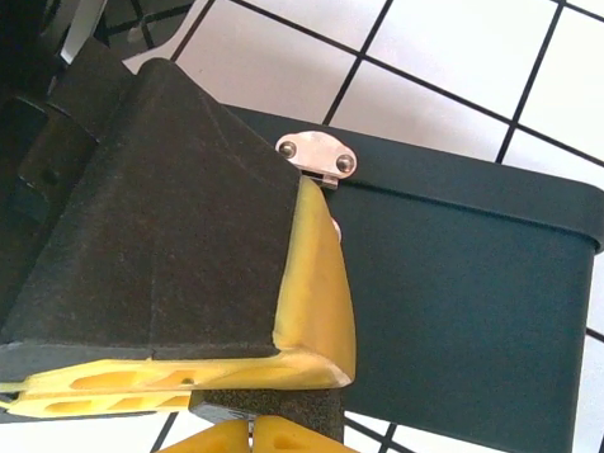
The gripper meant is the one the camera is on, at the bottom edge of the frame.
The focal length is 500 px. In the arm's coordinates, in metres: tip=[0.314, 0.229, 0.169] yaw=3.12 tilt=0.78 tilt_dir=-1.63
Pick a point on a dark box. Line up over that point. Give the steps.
Dark box: pixel (467, 297)
Where the gripper would land: (234, 434)
Error right in the picture ≈ 0.061 m
Error up in the picture ≈ 0.036 m
Picture right, in the arm's axes = (cos(yaw), sin(yaw)) = (cos(3.12), sin(3.12)) = (-1.000, 0.022)
Picture up, in the arm's axes = (-sin(yaw), cos(yaw)) = (-0.022, -1.000)
Move = error right * picture right + error up * picture up = 0.061 * (-1.000, 0.022) + 0.036 * (-0.022, -1.000) = (-0.062, -0.035) m
New position = tip + move = (0.314, 0.229) + (-0.062, -0.035) = (0.252, 0.194) m
Length of the move = sqrt((-0.062)^2 + (-0.035)^2) = 0.071 m
Lined up before moving (within 0.02 m)? 0.071 >= 0.02, so no
